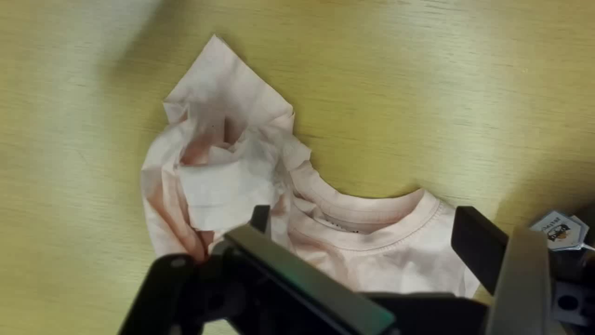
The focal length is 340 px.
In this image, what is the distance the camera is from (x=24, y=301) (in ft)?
1.252

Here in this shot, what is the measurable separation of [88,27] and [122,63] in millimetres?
42

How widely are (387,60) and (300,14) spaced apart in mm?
84

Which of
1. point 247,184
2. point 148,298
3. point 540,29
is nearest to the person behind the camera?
point 148,298

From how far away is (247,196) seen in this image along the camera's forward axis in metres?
0.239

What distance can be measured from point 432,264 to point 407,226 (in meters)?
0.043

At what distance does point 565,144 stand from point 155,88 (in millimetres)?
374

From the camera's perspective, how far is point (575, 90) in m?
0.292

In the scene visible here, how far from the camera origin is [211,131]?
29.2 cm

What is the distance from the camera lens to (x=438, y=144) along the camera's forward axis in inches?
12.19

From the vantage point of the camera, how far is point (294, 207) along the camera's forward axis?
0.325 m

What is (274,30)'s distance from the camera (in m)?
0.298

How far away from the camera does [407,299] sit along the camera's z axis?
93 mm

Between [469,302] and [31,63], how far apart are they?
0.396 metres

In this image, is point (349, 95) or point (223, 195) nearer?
point (223, 195)

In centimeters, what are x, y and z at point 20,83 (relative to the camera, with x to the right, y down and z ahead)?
(-26.4, -8.1, 32.4)

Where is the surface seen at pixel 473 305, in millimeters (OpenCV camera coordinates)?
(47, 37, 91)

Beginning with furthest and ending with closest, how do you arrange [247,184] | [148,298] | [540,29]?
[540,29], [247,184], [148,298]

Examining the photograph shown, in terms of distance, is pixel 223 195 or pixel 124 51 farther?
pixel 124 51

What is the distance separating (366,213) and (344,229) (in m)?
0.028

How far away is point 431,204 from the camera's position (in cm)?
30.1

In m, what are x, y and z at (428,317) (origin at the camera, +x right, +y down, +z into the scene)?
(0.033, 0.038, 0.086)

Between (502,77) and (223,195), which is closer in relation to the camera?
(223,195)
